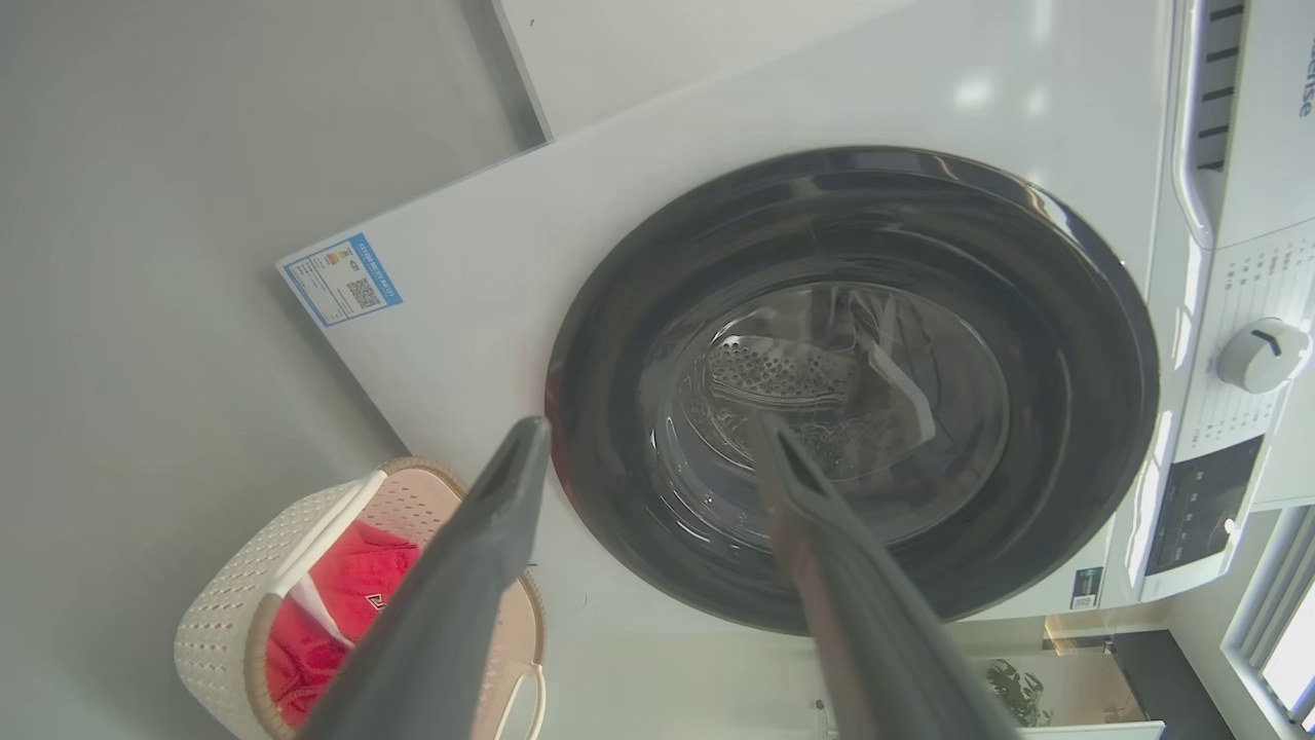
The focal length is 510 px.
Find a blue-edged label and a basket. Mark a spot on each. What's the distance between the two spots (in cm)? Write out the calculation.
Blue-edged label: at (340, 279), depth ≈ 48.0 cm
Basket: at (404, 500), depth ≈ 48.8 cm
Gap across the image ≈ 22.2 cm
Depth gap = 48.8 - 48.0 = 0.8 cm
Distance = sqrt(gap across the image^2 + depth gap^2) = sqrt(22.2^2 + 0.8^2) = 22.2 cm
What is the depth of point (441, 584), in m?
0.07
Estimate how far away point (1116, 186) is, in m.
0.33
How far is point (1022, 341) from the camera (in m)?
0.36
